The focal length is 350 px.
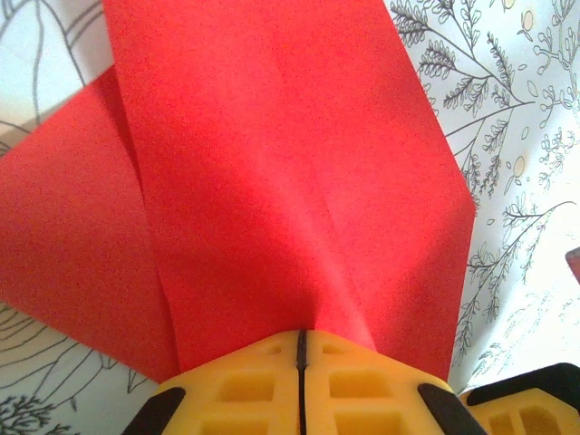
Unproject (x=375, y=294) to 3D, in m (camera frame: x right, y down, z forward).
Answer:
(0.025, 0.023, 0.105)

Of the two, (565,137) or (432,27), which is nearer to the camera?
(432,27)

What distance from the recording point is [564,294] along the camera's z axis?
0.210 meters

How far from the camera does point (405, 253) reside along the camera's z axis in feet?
0.357

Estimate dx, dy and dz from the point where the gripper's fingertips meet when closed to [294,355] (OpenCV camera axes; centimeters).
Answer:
(-0.1, -0.5, -1.9)

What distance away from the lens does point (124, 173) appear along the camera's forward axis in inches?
2.41

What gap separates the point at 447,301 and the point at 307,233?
2.91 inches

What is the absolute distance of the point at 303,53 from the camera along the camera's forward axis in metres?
0.077

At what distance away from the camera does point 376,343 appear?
4.35 inches

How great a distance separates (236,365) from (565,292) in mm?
225

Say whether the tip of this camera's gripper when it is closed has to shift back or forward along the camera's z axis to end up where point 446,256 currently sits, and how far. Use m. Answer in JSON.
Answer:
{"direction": "forward", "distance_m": 0.028}

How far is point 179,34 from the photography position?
0.060m

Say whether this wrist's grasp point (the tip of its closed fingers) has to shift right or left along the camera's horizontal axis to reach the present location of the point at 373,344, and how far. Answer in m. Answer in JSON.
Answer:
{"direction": "right", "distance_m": 0.023}

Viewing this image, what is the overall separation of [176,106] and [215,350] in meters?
0.051

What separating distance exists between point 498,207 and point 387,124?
79 mm

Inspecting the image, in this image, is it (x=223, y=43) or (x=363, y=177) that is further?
(x=363, y=177)

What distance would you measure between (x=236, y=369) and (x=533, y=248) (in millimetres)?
164

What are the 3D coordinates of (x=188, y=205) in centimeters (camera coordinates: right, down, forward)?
(-2.0, -0.2, 6.7)

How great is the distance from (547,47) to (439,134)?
0.264ft

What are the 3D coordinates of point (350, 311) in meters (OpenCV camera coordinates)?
(0.016, 0.025, 0.096)

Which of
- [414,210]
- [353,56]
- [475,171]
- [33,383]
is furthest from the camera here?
[475,171]

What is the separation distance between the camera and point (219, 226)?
0.232ft

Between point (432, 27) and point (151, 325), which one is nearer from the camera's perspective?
point (151, 325)

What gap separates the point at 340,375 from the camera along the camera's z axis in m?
0.069

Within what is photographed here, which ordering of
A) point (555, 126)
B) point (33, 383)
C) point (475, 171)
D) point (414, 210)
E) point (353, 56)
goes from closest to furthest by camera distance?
point (33, 383) → point (353, 56) → point (414, 210) → point (475, 171) → point (555, 126)

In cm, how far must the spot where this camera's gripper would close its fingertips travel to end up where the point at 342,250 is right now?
2.8

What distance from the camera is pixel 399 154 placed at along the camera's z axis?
3.92 inches
